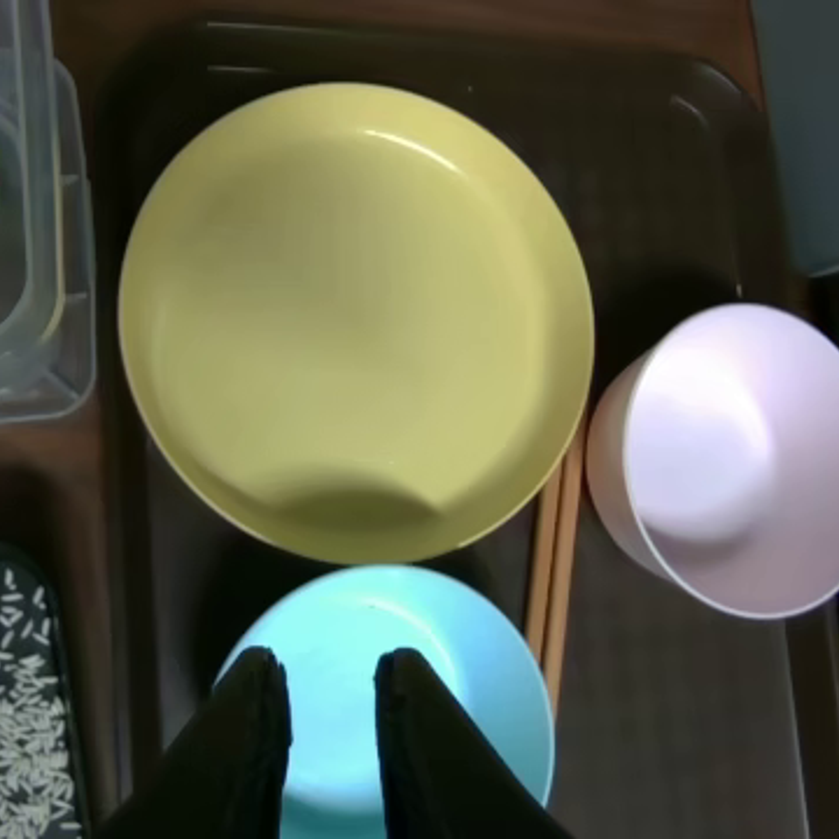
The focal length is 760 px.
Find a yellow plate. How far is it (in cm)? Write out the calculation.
Pixel: (357, 313)
Edge pixels: (122, 323), (590, 323)
Apparent size = 590 − 122 = 468 px
True size ≈ 18.4 cm
Distance from the camera = focal length × true size ÷ apparent size = 760 × 18.4 ÷ 468 = 29.9 cm
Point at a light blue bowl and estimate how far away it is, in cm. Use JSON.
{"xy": [369, 609], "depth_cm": 29.0}
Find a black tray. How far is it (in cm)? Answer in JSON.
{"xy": [632, 127], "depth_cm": 34.3}
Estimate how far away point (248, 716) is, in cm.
7.7
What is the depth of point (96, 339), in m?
0.281
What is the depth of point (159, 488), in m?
0.281
